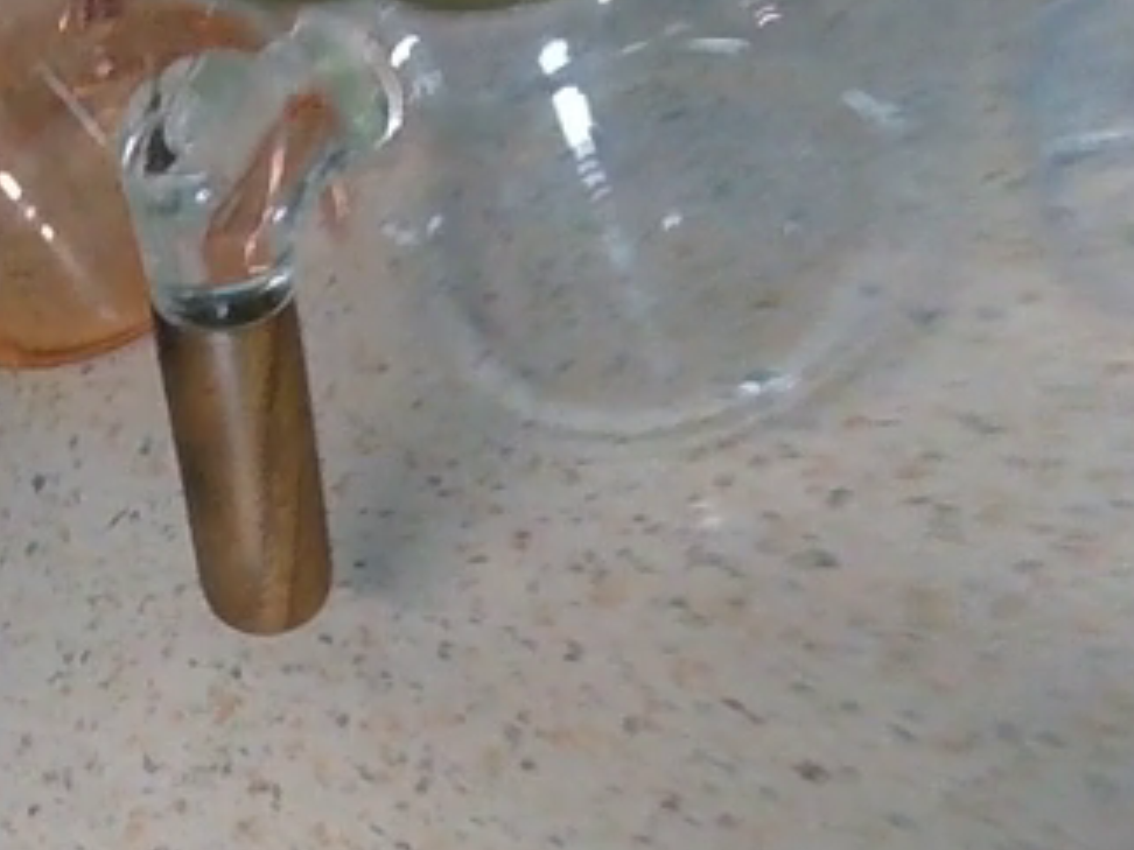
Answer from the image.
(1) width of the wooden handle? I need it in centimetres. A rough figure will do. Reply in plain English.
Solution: 2 cm
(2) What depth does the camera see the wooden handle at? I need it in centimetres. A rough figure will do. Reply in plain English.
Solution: I'd estimate 19 cm.
